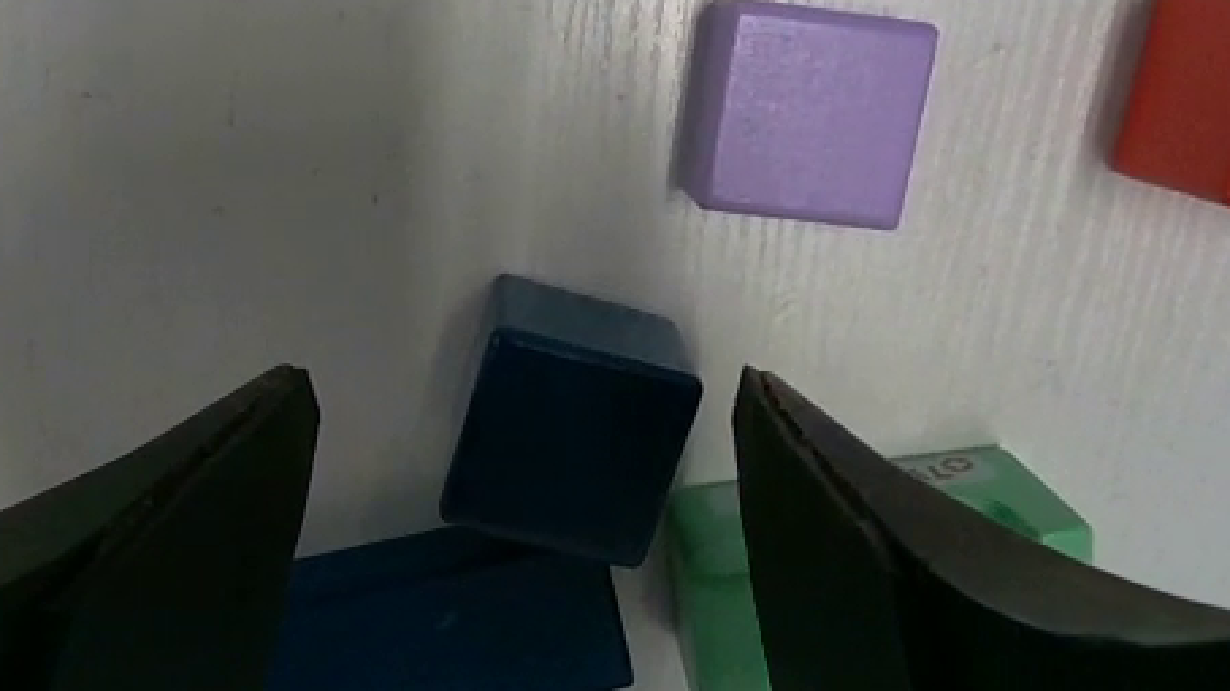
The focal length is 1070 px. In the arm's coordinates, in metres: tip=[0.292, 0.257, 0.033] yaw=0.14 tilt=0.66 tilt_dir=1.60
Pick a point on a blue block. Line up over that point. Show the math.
Blue block: at (442, 627)
Going straight down, the gripper lands at: (522, 397)
Gap right in the picture ≈ -0.013 m
Gap up in the picture ≈ -0.041 m
Picture right, in the arm's axes = (cos(yaw), sin(yaw)) = (cos(0.14), sin(0.14)) = (0.990, 0.140)
Picture up, in the arm's axes = (-sin(yaw), cos(yaw)) = (-0.140, 0.990)
Move = gap right × picture right + gap up × picture up = -0.013 × (0.990, 0.140) + (-0.041) × (-0.140, 0.990) = (-0.007, -0.042) m
Goal = tip + move = (0.292, 0.257) + (-0.007, -0.042) = (0.285, 0.215) m
Distance to move = √((-0.007)² + (-0.042)²) = 0.043 m
Lined up before moving (within 0.02 m)? 0.043 ≥ 0.02, so no
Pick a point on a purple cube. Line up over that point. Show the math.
Purple cube: at (803, 98)
Going straight down, the gripper lands at: (522, 397)
Gap right in the picture ≈ 0.039 m
Gap up in the picture ≈ 0.041 m
Picture right, in the arm's axes = (cos(yaw), sin(yaw)) = (cos(0.14), sin(0.14)) = (0.990, 0.140)
Picture up, in the arm's axes = (-sin(yaw), cos(yaw)) = (-0.140, 0.990)
Move = gap right × picture right + gap up × picture up = 0.039 × (0.990, 0.140) + 0.041 × (-0.140, 0.990) = (0.033, 0.046) m
Goal = tip + move = (0.292, 0.257) + (0.033, 0.046) = (0.325, 0.303) m
Distance to move = √(0.033² + 0.046²) = 0.057 m
Lined up before moving (within 0.02 m)? 0.057 ≥ 0.02, so no
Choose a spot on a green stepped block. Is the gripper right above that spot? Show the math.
Green stepped block: at (708, 546)
Going straight down, the gripper lands at: (522, 397)
Gap right in the picture ≈ 0.028 m
Gap up in the picture ≈ -0.025 m
Picture right, in the arm's axes = (cos(yaw), sin(yaw)) = (cos(0.14), sin(0.14)) = (0.990, 0.140)
Picture up, in the arm's axes = (-sin(yaw), cos(yaw)) = (-0.140, 0.990)
Move = gap right × picture right + gap up × picture up = 0.028 × (0.990, 0.140) + (-0.025) × (-0.140, 0.990) = (0.031, -0.021) m
Goal = tip + move = (0.292, 0.257) + (0.031, -0.021) = (0.323, 0.236) m
Distance to move = √(0.031² + (-0.021)²) = 0.037 m
Lined up (within 0.02 m)? 0.037 ≥ 0.02, so no
